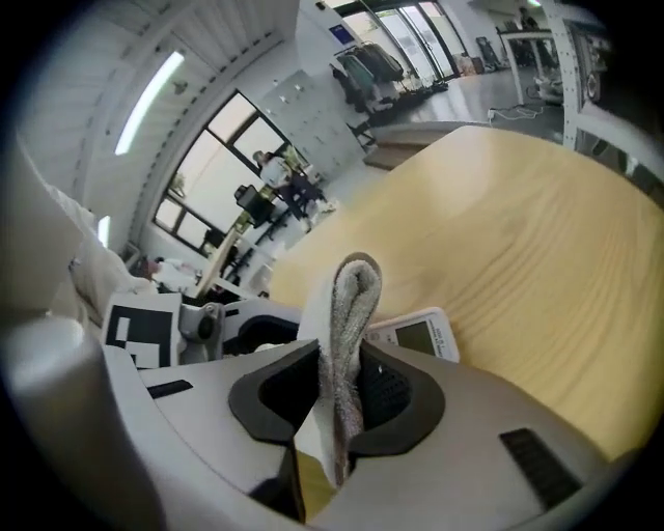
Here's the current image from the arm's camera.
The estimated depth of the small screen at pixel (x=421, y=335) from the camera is 10.2 cm.
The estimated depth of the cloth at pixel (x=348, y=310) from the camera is 9.4 cm.
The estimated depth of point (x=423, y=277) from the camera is 14.3 cm.
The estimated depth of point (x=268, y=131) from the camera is 227.4 cm.
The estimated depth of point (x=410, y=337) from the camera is 10.6 cm.
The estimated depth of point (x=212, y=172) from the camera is 234.6 cm.
